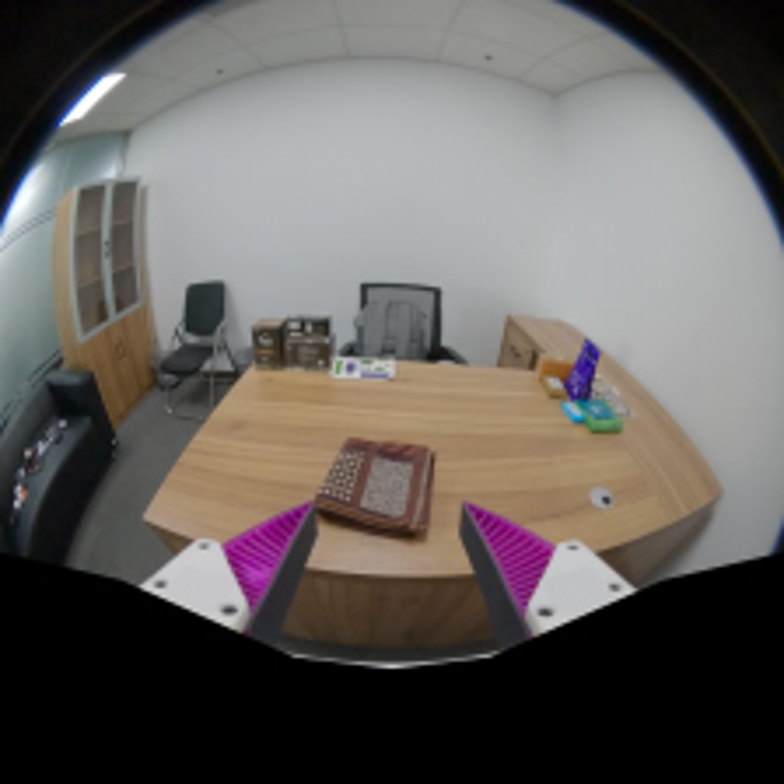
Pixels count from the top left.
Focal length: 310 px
Is the brown checked towel at pixel (383, 484) small enough across to fit a 10 cm opening? nope
What is the depth value of the brown checked towel at pixel (383, 484)? That's 51.1 cm.
